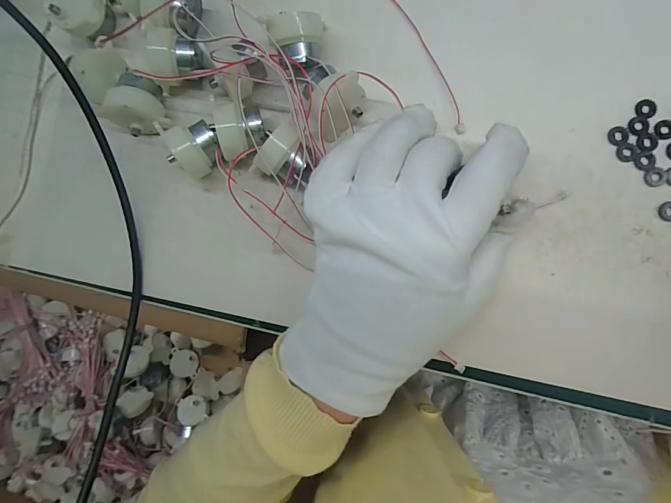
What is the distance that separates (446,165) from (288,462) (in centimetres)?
16.9

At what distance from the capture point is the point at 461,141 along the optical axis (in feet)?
0.71

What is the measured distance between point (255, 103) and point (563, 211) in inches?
7.71

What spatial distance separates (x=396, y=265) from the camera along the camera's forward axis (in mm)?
177

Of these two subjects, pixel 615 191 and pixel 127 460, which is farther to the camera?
pixel 127 460

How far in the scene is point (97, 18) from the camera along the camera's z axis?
23.2 cm

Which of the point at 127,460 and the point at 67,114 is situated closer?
the point at 67,114

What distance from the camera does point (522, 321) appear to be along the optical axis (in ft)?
0.71

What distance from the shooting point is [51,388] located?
464 millimetres

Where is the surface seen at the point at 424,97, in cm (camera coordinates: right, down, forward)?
(5.4, -9.3, 22.0)

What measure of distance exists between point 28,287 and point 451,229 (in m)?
0.49

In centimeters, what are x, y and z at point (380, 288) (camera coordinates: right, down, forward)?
(2.2, 1.7, 18.1)

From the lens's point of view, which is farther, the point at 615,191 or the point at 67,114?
the point at 67,114

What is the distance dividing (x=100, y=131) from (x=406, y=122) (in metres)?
0.18

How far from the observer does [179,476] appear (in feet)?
0.82

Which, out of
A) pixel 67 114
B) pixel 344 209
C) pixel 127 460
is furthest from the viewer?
pixel 127 460

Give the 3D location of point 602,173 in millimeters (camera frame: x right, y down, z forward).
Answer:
(150, -45, 205)

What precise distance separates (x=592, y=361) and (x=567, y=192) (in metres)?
0.10

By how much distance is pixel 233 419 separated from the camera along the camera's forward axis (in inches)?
9.19

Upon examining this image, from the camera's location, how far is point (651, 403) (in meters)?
0.21

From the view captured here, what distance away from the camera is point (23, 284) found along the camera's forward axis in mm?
456

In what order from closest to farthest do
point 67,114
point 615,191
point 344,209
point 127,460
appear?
point 344,209
point 615,191
point 67,114
point 127,460

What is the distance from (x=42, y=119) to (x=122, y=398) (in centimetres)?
32.3
